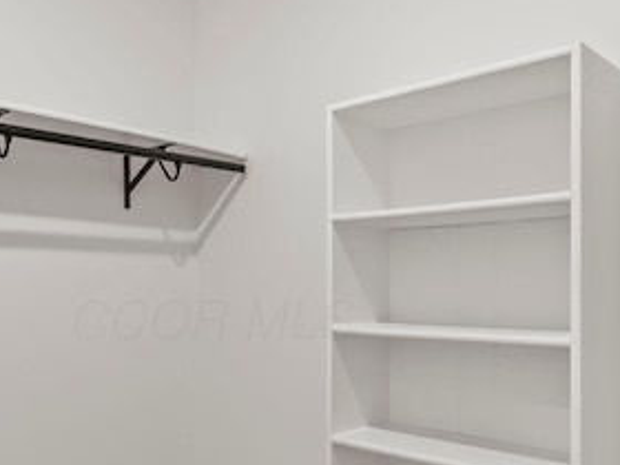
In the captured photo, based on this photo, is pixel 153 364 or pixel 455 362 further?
pixel 153 364

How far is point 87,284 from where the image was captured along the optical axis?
7.95ft

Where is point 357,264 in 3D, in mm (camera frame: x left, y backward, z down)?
(-139, -2108, 109)

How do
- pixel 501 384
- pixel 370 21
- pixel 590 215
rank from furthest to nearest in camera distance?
pixel 370 21 > pixel 501 384 > pixel 590 215

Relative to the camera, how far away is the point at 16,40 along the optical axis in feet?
7.55

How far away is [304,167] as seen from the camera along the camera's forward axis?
8.30 feet

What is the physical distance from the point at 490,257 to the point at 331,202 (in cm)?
50

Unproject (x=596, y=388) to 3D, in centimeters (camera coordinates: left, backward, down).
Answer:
(-66, -162, 38)

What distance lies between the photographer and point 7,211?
2.20 metres

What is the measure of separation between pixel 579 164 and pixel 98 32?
72.5 inches

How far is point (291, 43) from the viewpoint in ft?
8.60

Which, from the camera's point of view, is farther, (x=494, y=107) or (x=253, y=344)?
(x=253, y=344)

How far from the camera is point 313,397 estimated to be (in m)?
2.41

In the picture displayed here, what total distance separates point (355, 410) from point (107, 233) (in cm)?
118

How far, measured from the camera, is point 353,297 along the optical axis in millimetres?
2078

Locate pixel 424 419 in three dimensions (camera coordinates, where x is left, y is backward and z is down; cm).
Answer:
(-36, -212, 61)

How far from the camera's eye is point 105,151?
2340 millimetres

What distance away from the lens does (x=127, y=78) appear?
2.67 metres

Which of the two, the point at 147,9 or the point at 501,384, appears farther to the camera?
the point at 147,9

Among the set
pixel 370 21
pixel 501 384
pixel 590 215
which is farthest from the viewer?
pixel 370 21

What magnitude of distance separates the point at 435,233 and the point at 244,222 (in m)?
0.85

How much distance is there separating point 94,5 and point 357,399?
1.79 m

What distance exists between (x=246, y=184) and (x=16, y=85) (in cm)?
95
